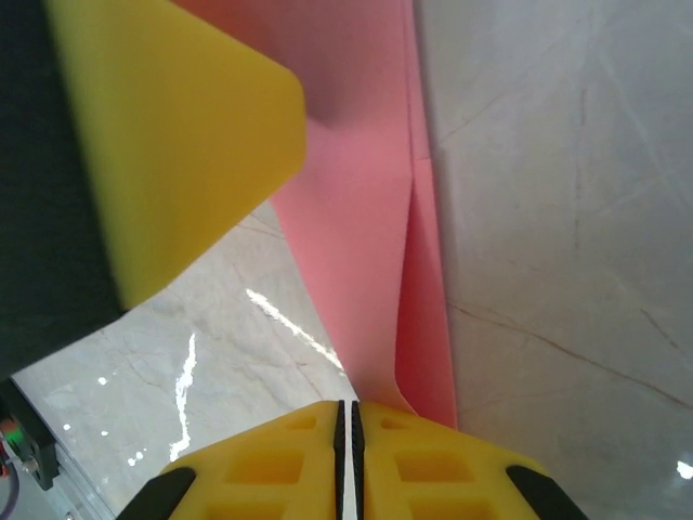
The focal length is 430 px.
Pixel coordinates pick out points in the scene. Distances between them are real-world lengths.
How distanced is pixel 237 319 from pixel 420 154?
0.236 feet

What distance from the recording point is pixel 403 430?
2.95 inches

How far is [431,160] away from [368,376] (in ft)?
0.155

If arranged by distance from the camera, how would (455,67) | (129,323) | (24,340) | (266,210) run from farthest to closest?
(129,323), (266,210), (455,67), (24,340)

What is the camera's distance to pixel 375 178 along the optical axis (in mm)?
77

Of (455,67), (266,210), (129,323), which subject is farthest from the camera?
(129,323)

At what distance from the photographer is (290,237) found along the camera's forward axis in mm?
95

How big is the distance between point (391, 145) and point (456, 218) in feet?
0.055

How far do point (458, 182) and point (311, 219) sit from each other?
3.2 centimetres

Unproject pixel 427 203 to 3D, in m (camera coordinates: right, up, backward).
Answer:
(0.015, 0.010, -0.073)

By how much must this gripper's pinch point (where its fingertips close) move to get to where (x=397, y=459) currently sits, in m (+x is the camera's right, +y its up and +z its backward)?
(0.007, 0.004, 0.026)

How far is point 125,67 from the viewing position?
0.134 feet

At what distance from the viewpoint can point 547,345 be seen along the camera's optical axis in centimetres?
7.0

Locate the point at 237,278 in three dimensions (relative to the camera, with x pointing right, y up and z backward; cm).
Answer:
(-2.8, -0.5, -11.3)

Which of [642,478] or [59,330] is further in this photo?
[642,478]

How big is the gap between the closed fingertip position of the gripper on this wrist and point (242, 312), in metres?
0.043

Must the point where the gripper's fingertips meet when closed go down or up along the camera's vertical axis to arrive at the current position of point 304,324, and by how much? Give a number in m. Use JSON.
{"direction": "up", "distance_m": 0.020}

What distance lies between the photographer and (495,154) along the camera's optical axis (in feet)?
0.214

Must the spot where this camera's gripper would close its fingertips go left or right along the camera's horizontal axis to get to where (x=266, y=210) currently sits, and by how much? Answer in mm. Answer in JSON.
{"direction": "left", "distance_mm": 19}

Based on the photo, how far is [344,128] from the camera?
7.8 centimetres

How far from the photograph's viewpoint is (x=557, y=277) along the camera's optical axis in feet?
0.215

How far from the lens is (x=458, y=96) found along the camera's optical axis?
2.59 inches

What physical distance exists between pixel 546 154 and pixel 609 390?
0.038 metres

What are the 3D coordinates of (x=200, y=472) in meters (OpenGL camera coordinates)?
(-0.021, -0.031, -0.062)

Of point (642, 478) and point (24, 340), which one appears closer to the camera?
point (24, 340)

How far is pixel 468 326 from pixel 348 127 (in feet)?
0.139

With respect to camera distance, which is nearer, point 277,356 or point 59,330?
point 59,330
